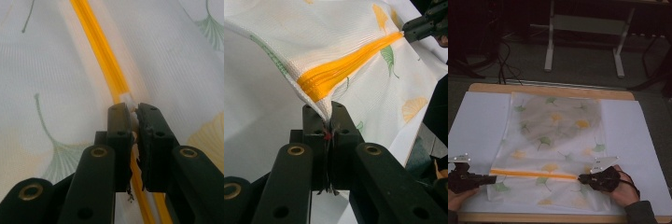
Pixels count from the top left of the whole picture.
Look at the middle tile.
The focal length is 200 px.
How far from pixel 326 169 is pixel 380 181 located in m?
0.031

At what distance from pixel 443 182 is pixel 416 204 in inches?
0.64

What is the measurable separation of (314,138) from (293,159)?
15 millimetres

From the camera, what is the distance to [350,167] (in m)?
0.082

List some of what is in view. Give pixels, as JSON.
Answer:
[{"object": "bag", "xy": [329, 41]}, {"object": "zip", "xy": [343, 68]}]

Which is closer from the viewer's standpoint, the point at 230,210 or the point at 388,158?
the point at 230,210

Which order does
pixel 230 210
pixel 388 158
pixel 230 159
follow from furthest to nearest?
1. pixel 230 159
2. pixel 388 158
3. pixel 230 210

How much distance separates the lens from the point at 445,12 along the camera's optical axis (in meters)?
0.343

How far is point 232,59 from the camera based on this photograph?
0.444ft

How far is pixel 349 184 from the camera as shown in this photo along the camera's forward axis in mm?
84

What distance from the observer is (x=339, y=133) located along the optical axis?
0.263 ft

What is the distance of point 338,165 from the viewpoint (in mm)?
81

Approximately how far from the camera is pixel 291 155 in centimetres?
6.9

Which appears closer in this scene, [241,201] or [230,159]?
[241,201]

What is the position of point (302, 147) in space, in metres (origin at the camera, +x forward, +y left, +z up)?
(0.074, 0.012, -0.013)

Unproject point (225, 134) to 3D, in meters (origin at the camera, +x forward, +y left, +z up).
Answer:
(0.112, 0.066, -0.014)

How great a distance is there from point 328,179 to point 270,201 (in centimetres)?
4.0

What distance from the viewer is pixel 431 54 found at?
448 millimetres
